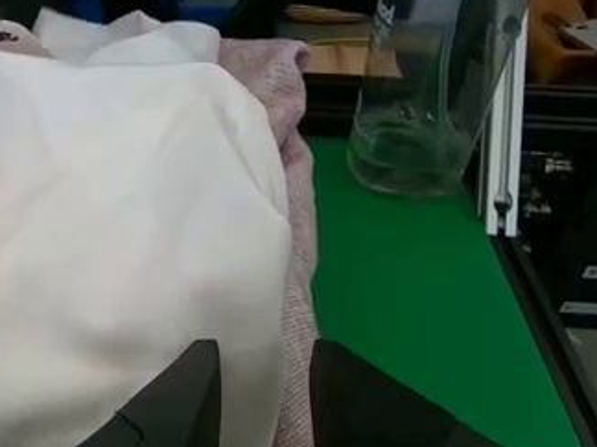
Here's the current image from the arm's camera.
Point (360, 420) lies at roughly 0.080m from the camera.
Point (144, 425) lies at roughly 0.068m from the camera.
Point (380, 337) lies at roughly 0.315m from the camera.
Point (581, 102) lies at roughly 0.513m from the camera.
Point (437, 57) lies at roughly 0.388m from the camera.
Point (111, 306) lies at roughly 0.117m from the camera.
